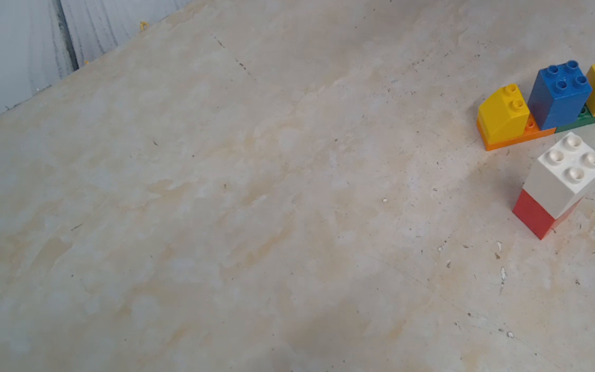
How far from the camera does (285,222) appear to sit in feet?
1.045

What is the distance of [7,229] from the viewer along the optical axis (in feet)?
1.341

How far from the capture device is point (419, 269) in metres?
0.264

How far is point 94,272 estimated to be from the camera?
35.5cm

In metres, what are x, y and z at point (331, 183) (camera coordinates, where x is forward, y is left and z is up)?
(0.321, -0.033, 0.001)

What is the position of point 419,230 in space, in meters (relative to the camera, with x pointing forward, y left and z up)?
(0.277, -0.101, -0.035)

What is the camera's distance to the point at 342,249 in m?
0.292

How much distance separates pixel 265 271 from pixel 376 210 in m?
0.104

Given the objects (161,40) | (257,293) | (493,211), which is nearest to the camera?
(493,211)

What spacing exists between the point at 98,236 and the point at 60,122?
6.30 inches

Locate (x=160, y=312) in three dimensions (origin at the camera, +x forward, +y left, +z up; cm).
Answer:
(31.8, 10.7, -9.8)

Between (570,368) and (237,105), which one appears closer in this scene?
(570,368)

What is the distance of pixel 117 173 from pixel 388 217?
0.276m

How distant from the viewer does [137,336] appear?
315mm

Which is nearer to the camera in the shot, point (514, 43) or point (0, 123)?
point (514, 43)

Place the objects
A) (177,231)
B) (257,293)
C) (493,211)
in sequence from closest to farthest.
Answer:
(493,211) < (257,293) < (177,231)

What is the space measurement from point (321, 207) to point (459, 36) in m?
0.226

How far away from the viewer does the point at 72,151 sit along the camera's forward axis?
0.433 metres

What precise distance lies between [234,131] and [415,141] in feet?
0.598

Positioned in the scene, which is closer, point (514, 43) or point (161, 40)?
point (514, 43)

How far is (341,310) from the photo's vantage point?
0.271 m

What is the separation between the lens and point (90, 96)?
1.531ft

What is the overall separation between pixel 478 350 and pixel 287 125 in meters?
0.252
